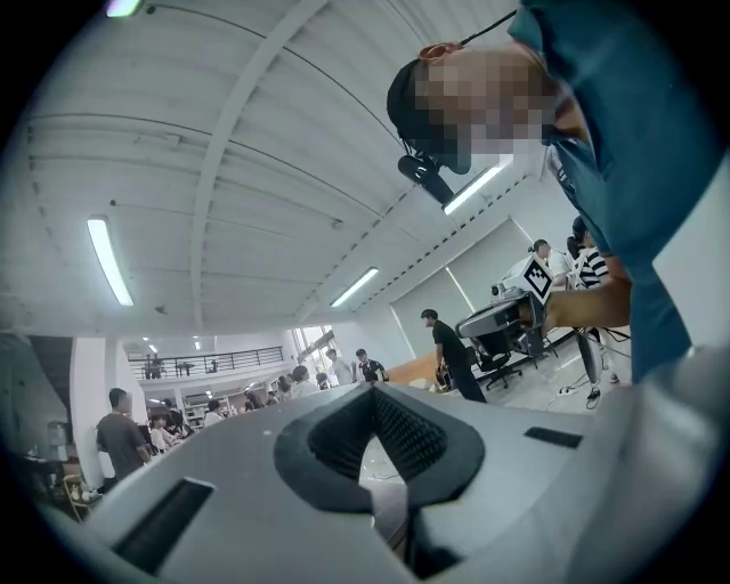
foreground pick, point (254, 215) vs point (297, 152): point (297, 152)
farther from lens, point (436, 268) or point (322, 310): point (322, 310)
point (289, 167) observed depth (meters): 1.1
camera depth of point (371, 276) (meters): 2.6
